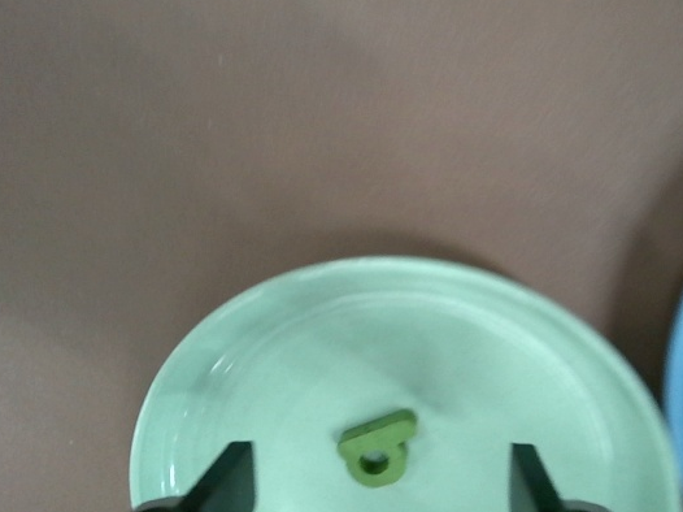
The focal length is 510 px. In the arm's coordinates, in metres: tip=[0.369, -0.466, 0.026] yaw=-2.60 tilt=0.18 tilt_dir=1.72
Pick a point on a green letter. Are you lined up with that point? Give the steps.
Green letter: pixel (377, 445)
Going straight down, the gripper lands at: (390, 437)
Offset right in the image ≈ -0.006 m
Offset up in the image ≈ -0.004 m
Image right, in the arm's axes = (cos(yaw), sin(yaw)) = (cos(-2.60), sin(-2.60)) = (-0.857, -0.516)
Image up, in the arm's axes = (-sin(yaw), cos(yaw)) = (0.516, -0.857)
Move = offset right × image right + offset up × image up = -0.006 × (-0.857, -0.516) + (-0.004) × (0.516, -0.857) = (0.003, 0.007) m
New position = tip + move = (0.369, -0.466) + (0.003, 0.007) = (0.372, -0.459) m
Distance to move = √(0.003² + 0.007²) = 0.008 m
Lined up (within 0.02 m)? 0.008 < 0.02, so yes
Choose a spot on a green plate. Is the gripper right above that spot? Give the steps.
Green plate: pixel (255, 346)
Going straight down, the gripper lands at: (390, 437)
Offset right in the image ≈ -0.050 m
Offset up in the image ≈ 0.035 m
Image right, in the arm's axes = (cos(yaw), sin(yaw)) = (cos(-2.60), sin(-2.60)) = (-0.857, -0.516)
Image up, in the arm's axes = (-sin(yaw), cos(yaw)) = (0.516, -0.857)
Move = offset right × image right + offset up × image up = -0.050 × (-0.857, -0.516) + 0.035 × (0.516, -0.857) = (0.061, -0.004) m
New position = tip + move = (0.369, -0.466) + (0.061, -0.004) = (0.430, -0.470) m
Distance to move = √(0.061² + (-0.004)²) = 0.061 m
Lined up (within 0.02 m)? 0.061 ≥ 0.02, so no
